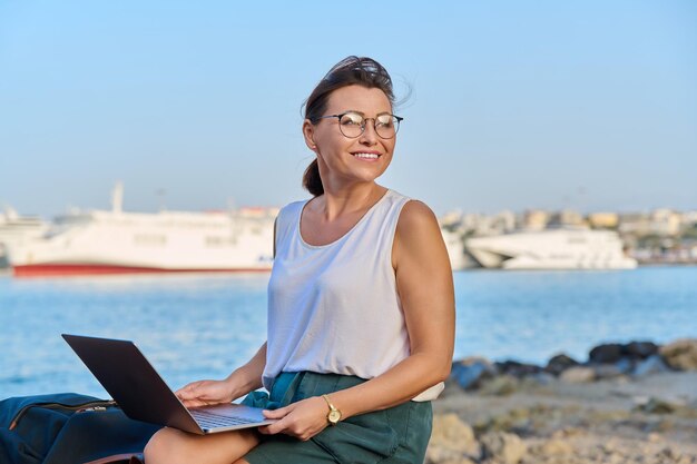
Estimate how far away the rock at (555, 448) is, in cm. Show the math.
Edges: (541, 449), (572, 446)
Real size ≈ 11.8 cm
Apparent size = sqrt((572 - 541)^2 + (449 - 446)^2) = 31 px
Focal length ≈ 1190 px
Distance = focal length * real size / apparent size = 1190 * 11.8 / 31 = 453.0 cm
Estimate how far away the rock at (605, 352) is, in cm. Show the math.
Edges: (588, 353), (622, 353)
Real size ≈ 29.9 cm
Apparent size = 622 - 588 = 34 px
Distance = focal length * real size / apparent size = 1190 * 29.9 / 34 = 1046.5 cm
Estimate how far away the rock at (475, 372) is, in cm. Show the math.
Edges: (452, 380), (489, 360)
Real size ≈ 29.7 cm
Apparent size = sqrt((489 - 452)^2 + (380 - 360)^2) = 42 px
Distance = focal length * real size / apparent size = 1190 * 29.7 / 42 = 841.5 cm
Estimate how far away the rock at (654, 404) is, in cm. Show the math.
Edges: (635, 406), (675, 410)
Real size ≈ 19.4 cm
Apparent size = sqrt((675 - 635)^2 + (410 - 406)^2) = 40 px
Distance = focal length * real size / apparent size = 1190 * 19.4 / 40 = 577.1 cm
